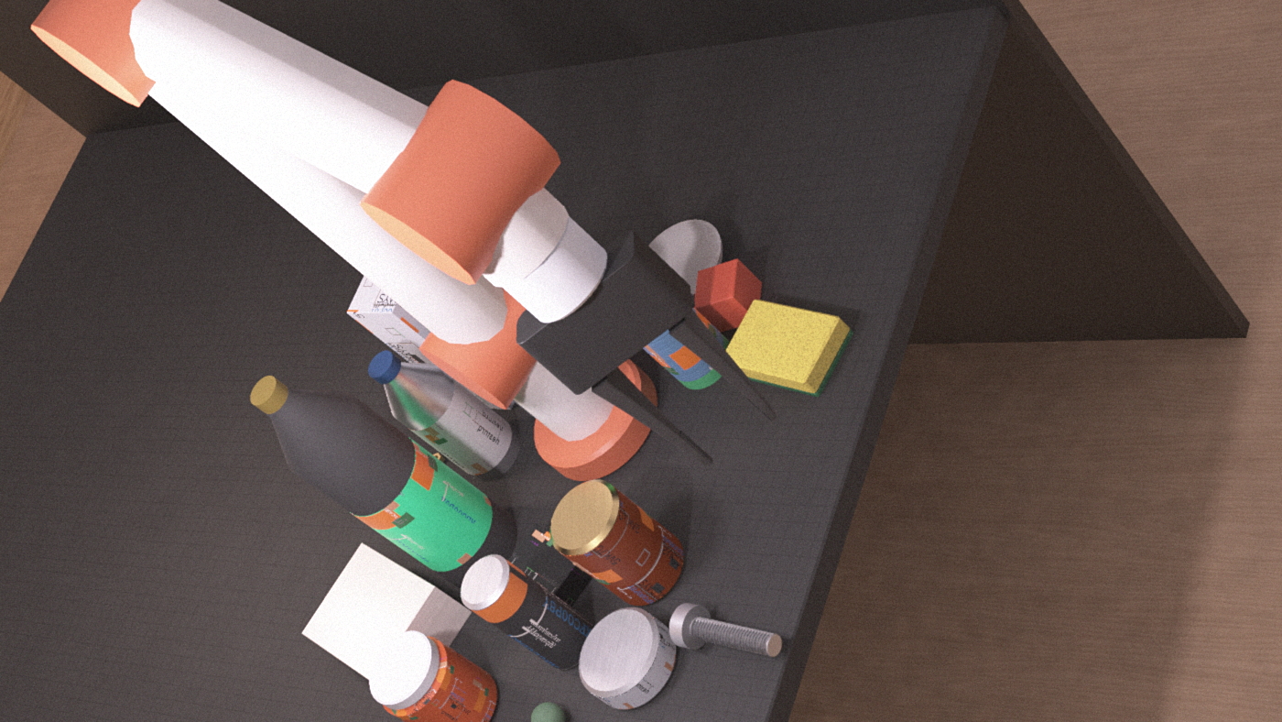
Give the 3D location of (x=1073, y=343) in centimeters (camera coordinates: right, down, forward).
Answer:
(53.3, -2.2, 251.0)

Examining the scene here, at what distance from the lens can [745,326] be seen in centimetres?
189.4

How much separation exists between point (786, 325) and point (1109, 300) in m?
0.676

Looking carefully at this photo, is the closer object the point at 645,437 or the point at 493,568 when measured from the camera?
the point at 493,568

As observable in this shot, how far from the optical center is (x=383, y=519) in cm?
187.1

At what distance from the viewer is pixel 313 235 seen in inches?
96.77

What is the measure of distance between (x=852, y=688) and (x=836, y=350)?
72.3 cm

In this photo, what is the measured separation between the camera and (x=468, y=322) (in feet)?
5.883

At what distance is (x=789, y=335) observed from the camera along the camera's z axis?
185.4cm

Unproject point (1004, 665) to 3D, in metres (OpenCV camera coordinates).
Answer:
(0.414, 0.348, 2.326)

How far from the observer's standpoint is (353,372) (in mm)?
2266

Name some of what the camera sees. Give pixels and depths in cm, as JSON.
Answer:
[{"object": "bottle", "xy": [447, 416], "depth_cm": 196.2}]

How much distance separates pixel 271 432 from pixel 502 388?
55.4 centimetres

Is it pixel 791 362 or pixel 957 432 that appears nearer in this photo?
pixel 791 362

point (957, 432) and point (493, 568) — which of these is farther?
point (957, 432)

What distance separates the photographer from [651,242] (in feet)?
6.699

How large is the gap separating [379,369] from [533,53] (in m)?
0.552

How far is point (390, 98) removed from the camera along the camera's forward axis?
1.413 m
